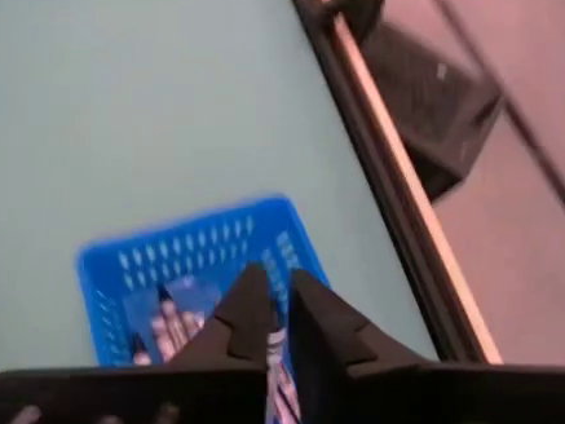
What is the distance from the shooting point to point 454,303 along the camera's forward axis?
0.940 ft

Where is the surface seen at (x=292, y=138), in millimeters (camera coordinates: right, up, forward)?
(7, 56, 328)

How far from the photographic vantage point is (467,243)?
4.502 ft

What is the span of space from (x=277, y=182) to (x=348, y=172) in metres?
0.058

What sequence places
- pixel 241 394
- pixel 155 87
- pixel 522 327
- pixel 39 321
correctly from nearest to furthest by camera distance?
pixel 241 394
pixel 39 321
pixel 155 87
pixel 522 327

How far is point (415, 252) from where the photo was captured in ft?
0.988

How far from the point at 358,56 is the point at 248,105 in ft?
0.363

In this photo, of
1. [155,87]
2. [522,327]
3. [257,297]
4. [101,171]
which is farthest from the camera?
[522,327]

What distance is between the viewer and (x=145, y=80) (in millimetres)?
316

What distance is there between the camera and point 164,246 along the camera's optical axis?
212 mm

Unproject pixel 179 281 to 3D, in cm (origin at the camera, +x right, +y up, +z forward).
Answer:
(-5.9, -4.0, 23.6)

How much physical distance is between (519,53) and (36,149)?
6.953 feet

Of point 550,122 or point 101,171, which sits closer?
point 101,171

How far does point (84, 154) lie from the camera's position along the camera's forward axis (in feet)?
0.899

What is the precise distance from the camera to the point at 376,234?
1.011 feet

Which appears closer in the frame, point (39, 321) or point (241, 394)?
point (241, 394)

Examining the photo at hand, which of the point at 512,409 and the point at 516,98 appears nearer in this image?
the point at 512,409

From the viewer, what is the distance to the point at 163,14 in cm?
35.1

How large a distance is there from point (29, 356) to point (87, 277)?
0.073 m

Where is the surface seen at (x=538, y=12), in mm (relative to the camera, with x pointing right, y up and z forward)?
(1199, 943, 2107)

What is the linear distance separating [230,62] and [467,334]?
0.266 meters

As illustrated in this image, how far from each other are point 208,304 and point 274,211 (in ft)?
0.216

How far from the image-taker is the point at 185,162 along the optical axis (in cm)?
29.3
